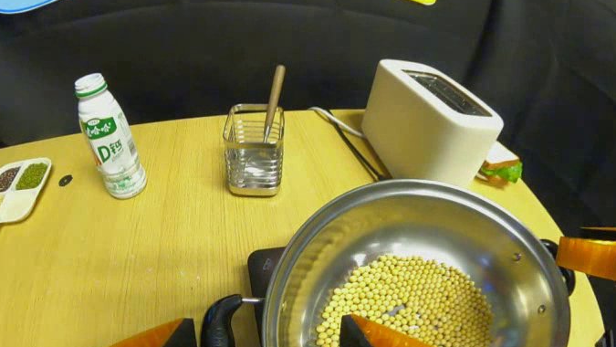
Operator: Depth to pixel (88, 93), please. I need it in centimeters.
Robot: Approx. 25.8 cm
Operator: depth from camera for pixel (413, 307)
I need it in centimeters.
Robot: Approx. 23.3 cm
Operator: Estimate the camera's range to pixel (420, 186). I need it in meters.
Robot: Approx. 0.252 m
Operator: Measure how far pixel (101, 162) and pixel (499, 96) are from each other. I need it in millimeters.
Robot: Approx. 1047 mm
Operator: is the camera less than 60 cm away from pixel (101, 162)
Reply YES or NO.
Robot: YES
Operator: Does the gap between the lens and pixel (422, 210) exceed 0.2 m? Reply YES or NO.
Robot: YES
